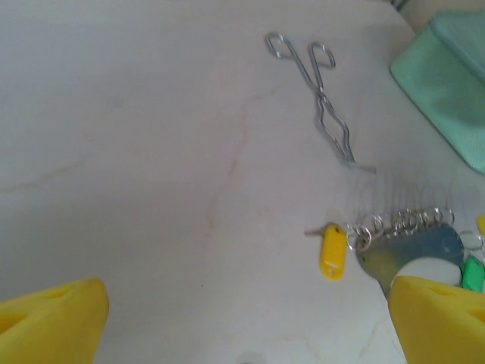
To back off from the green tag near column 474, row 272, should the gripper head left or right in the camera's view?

left

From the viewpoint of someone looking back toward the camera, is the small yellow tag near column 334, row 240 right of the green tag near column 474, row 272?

yes

